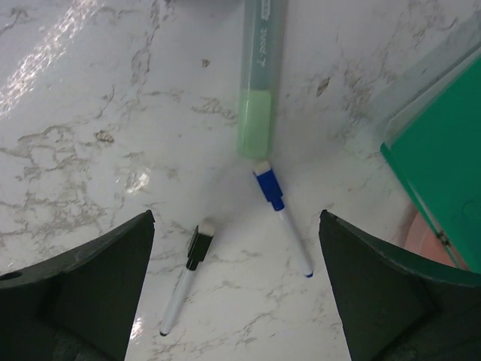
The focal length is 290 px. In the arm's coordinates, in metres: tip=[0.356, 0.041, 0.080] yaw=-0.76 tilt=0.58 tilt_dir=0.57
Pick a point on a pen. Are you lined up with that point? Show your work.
Pen: at (203, 236)
Spot straight below the gripper: (221, 181)
Gap right in the picture ~ -0.016 m
Gap up in the picture ~ -0.039 m
Picture right, in the arm's axes = (cos(yaw), sin(yaw)) = (cos(-0.76), sin(-0.76)) = (0.725, -0.689)
Picture up, in the arm's axes = (-sin(yaw), cos(yaw)) = (0.689, 0.725)
Move = gap right * picture right + gap up * picture up = -0.016 * (0.725, -0.689) + (-0.039) * (0.689, 0.725) = (-0.038, -0.017) m
Target = tip + move = (0.356, 0.041) + (-0.038, -0.017) = (0.318, 0.024) m
Distance to move = sqrt((-0.038)**2 + (-0.017)**2) = 0.042 m
Lined up (within 0.02 m)? 0.042 >= 0.02, so no
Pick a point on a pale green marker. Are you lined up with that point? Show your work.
Pale green marker: at (264, 15)
Spot straight below the gripper: (221, 181)
Gap right in the picture ~ 0.027 m
Gap up in the picture ~ 0.108 m
Picture right, in the arm's axes = (cos(yaw), sin(yaw)) = (cos(-0.76), sin(-0.76)) = (0.725, -0.689)
Picture up, in the arm's axes = (-sin(yaw), cos(yaw)) = (0.689, 0.725)
Move = gap right * picture right + gap up * picture up = 0.027 * (0.725, -0.689) + 0.108 * (0.689, 0.725) = (0.094, 0.060) m
Target = tip + move = (0.356, 0.041) + (0.094, 0.060) = (0.450, 0.101) m
Distance to move = sqrt(0.094**2 + 0.060**2) = 0.112 m
Lined up (within 0.02 m)? 0.112 >= 0.02, so no
